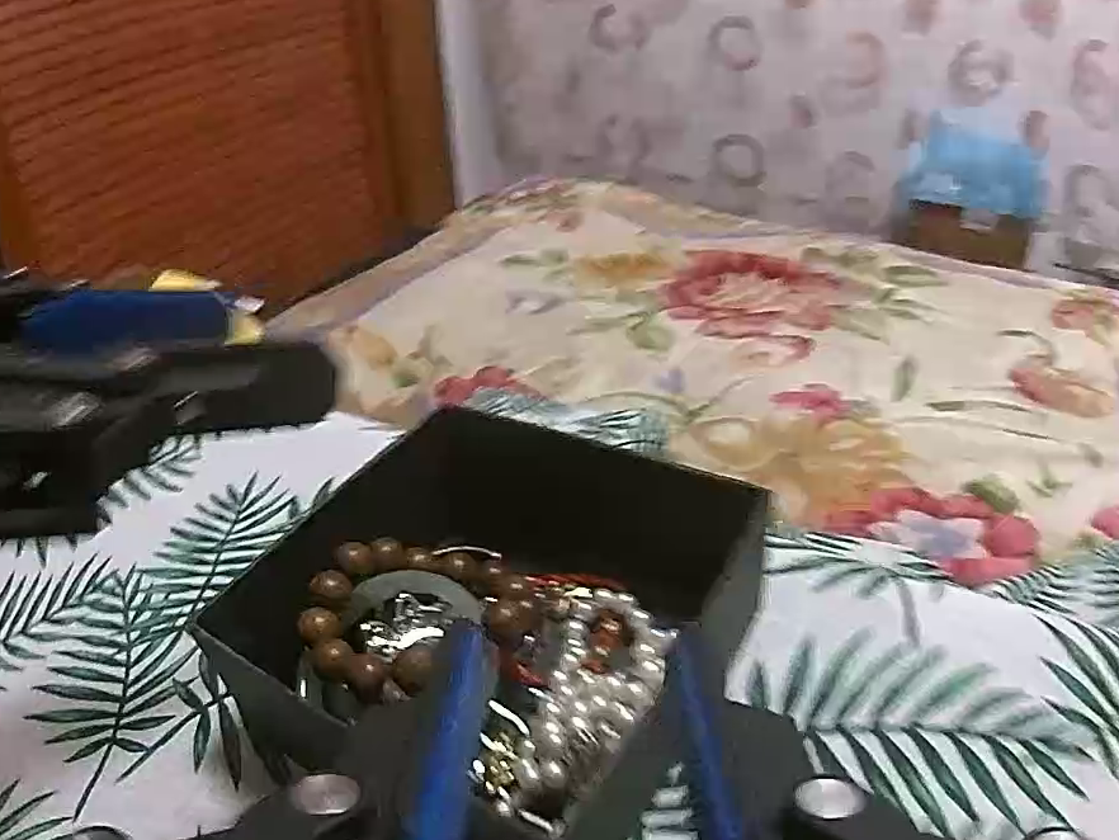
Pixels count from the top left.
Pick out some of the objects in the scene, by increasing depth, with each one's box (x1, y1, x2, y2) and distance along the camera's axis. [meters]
white pearl necklace: [474, 586, 675, 831]; 0.204 m
brown bead bracelet: [297, 538, 542, 703]; 0.223 m

